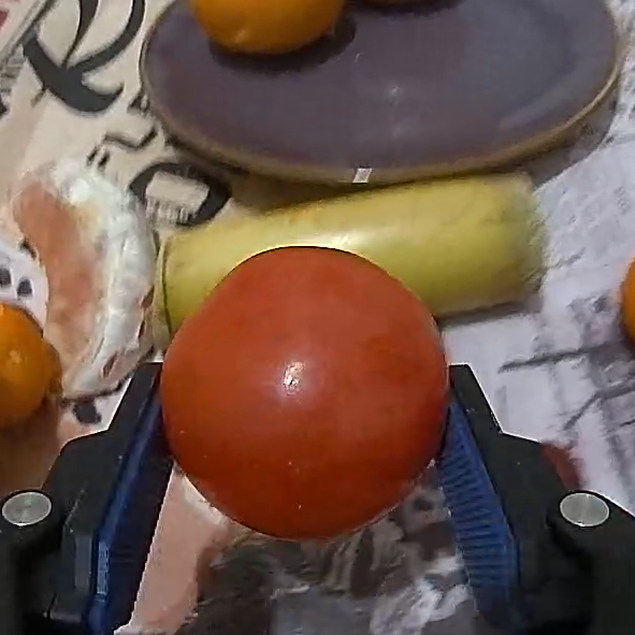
Q1. If the camera turned away from the dark plate at column 481, row 74 by mistake, from which edge of the view would the dark plate at column 481, row 74 leave, right or left?
A: left
B: right
A1. B

Q2. If a hook dragged the dark plate at column 481, row 74 horizontally until it lined up with the picture's centre, would it move right or left?
A: right
B: left
A2. B

